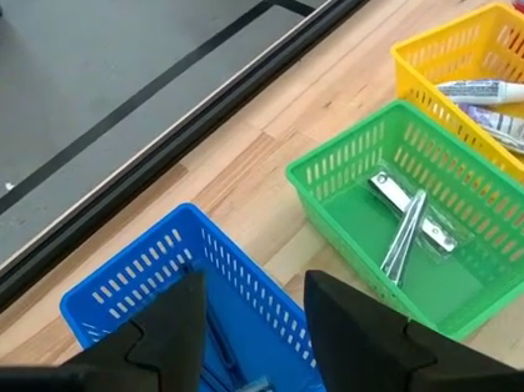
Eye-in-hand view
**Can you tell me whether the blue basket at (263, 318) or the green basket at (519, 237) is farther from the gripper's fingertips?**
the green basket

**gripper right or left of the yellow basket at (494, 44)?**
left

**Looking from the blue basket at (263, 318) in the image, is the yellow basket at (494, 44) up or down?**
up

